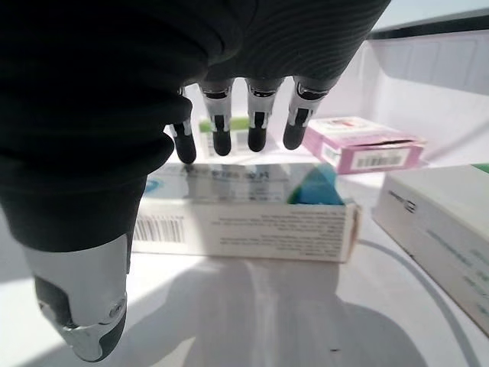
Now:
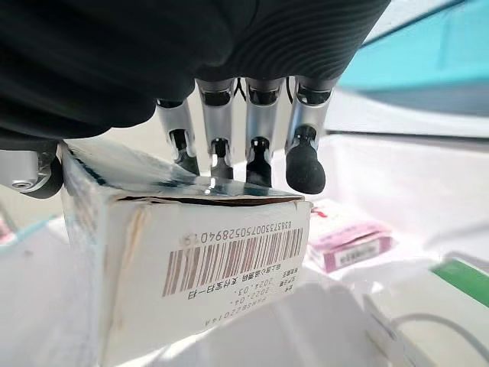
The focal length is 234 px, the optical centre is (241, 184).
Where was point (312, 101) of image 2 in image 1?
on the gripper
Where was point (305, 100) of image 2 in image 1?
on the gripper
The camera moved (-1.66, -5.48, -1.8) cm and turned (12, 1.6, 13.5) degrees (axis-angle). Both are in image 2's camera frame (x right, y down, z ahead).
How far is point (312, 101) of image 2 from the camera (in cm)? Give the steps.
Match in image 1: it moves with the camera, so can't triangulate
Depth: about 11.2 cm
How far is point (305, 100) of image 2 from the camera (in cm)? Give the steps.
Match in image 1: it moves with the camera, so can't triangulate
Depth: about 11.2 cm
